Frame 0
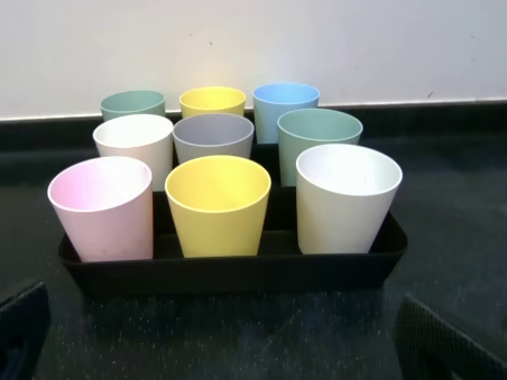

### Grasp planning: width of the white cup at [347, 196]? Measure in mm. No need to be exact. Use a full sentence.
Measured across, the white cup at [347, 196] comes to 64 mm.

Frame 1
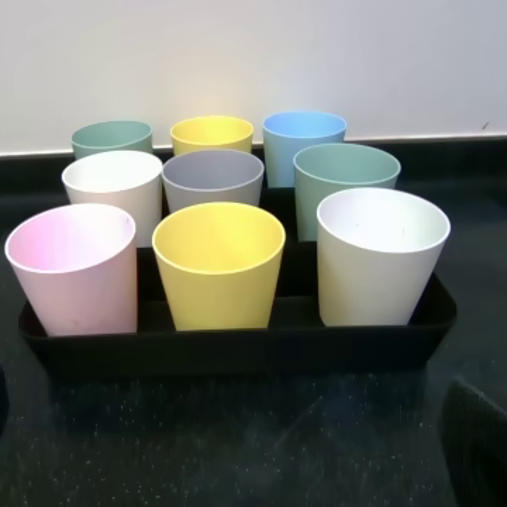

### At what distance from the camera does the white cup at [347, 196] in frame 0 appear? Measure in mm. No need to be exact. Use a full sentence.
The depth of the white cup at [347, 196] in frame 0 is 239 mm.

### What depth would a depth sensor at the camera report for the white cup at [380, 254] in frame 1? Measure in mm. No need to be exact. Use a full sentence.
Judging by eye, the white cup at [380, 254] in frame 1 is 239 mm from the camera.

